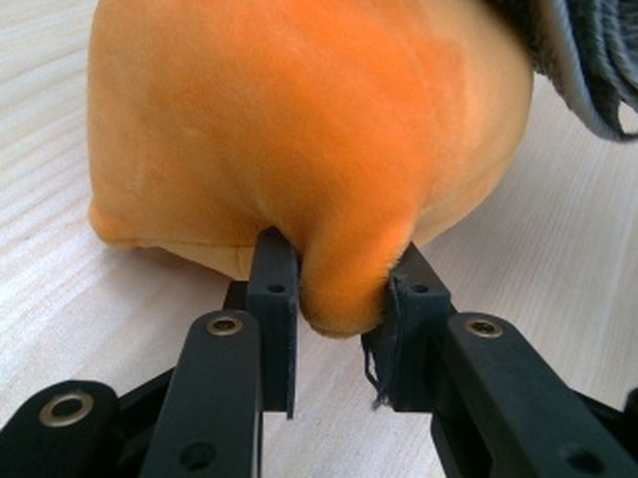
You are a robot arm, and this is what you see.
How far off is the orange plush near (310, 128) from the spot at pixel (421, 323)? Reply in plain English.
A string stretched from the spot at pixel (421, 323) to the orange plush near (310, 128) would measure 39 mm.
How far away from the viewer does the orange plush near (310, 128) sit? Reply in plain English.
The orange plush near (310, 128) appears at a camera distance of 75 mm.
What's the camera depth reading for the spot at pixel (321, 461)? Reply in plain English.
By my estimate, the spot at pixel (321, 461) is 131 mm from the camera.
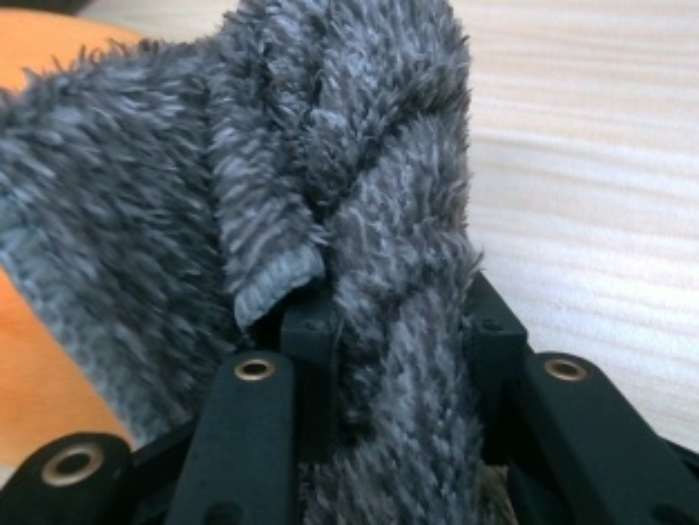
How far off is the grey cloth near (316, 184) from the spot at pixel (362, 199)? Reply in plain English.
A string stretched from the spot at pixel (362, 199) to the grey cloth near (316, 184) would measure 9 mm.
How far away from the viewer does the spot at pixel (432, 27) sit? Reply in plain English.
The spot at pixel (432, 27) appears at a camera distance of 89 mm.
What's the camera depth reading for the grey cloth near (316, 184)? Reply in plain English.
By my estimate, the grey cloth near (316, 184) is 85 mm from the camera.
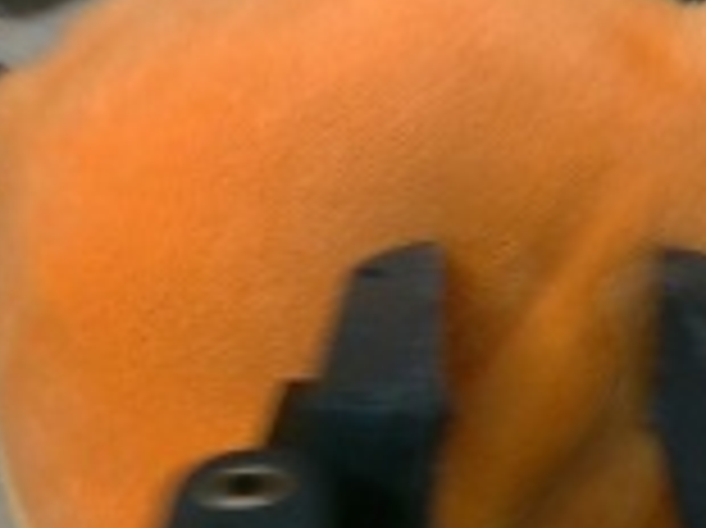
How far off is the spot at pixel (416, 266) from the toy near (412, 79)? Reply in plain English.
A string stretched from the toy near (412, 79) to the spot at pixel (416, 266) would measure 28 mm.
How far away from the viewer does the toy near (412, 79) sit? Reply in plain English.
The toy near (412, 79) appears at a camera distance of 113 mm.
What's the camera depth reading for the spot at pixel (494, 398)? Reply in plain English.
By my estimate, the spot at pixel (494, 398) is 97 mm from the camera.
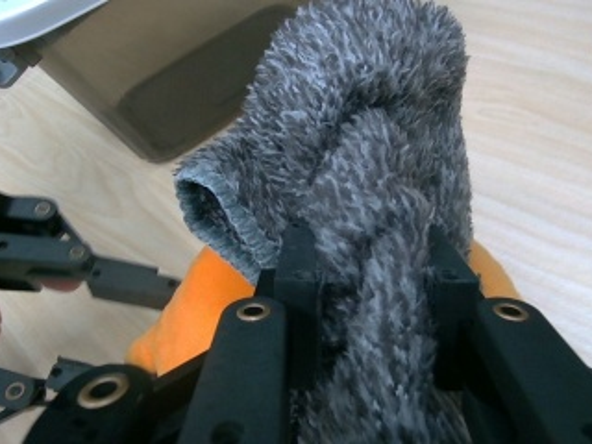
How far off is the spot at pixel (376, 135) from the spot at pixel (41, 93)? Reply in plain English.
A string stretched from the spot at pixel (41, 93) to the spot at pixel (376, 135) would measure 464 mm.
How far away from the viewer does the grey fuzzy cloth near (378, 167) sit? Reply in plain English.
The grey fuzzy cloth near (378, 167) appears at a camera distance of 79 mm.
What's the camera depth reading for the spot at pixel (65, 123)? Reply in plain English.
By my estimate, the spot at pixel (65, 123) is 391 mm from the camera.
